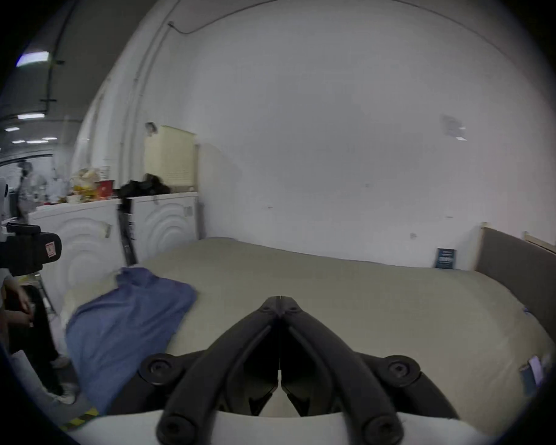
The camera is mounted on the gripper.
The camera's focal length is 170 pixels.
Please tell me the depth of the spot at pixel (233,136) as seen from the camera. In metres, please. Approximately 1.219 metres.
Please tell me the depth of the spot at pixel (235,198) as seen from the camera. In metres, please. Approximately 1.292 metres.
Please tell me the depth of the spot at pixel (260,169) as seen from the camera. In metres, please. Approximately 1.182 metres.
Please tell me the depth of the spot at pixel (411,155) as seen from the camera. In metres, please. Approximately 0.813 metres.
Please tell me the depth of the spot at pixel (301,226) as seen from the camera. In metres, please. Approximately 1.141 metres.
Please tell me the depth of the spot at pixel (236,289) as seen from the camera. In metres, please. Approximately 0.629 metres.
